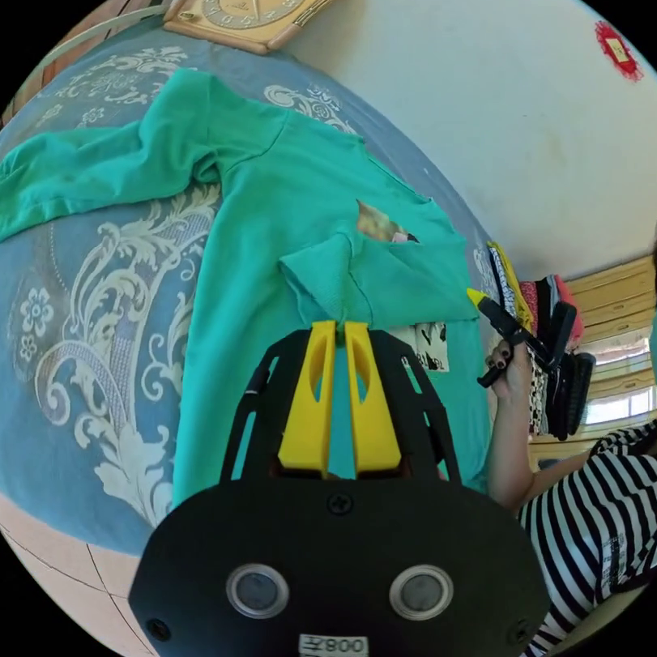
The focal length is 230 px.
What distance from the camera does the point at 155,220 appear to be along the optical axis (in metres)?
0.175

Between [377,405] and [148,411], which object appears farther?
[148,411]

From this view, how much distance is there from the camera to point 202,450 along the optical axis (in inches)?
5.94

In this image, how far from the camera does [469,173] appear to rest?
0.722m

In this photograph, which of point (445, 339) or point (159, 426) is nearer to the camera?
point (159, 426)

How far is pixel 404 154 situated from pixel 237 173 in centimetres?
60.6

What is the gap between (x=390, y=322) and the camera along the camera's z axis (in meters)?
0.327

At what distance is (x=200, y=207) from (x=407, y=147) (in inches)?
29.17

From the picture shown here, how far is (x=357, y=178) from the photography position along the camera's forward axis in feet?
1.234

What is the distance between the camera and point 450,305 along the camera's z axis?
1.479 ft

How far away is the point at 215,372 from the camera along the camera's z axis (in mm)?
172

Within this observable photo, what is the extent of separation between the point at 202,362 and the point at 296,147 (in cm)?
34.9

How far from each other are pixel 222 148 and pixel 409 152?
2.175ft

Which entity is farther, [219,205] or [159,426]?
[219,205]

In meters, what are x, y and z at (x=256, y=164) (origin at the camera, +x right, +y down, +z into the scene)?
(-0.090, -0.200, 0.231)

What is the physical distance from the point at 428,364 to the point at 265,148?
0.434 metres

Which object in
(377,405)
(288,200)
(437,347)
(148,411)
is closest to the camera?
(377,405)

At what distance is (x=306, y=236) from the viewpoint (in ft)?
0.880

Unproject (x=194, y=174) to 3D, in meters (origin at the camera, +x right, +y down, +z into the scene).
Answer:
(-0.146, -0.165, 0.189)

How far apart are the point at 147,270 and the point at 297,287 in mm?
148

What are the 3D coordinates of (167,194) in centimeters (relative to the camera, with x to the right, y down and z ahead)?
(-16.1, -13.2, 17.1)

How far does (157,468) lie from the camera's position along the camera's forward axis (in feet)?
0.434

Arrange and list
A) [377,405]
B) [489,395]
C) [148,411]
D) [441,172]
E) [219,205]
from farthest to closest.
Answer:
[441,172] → [489,395] → [219,205] → [148,411] → [377,405]
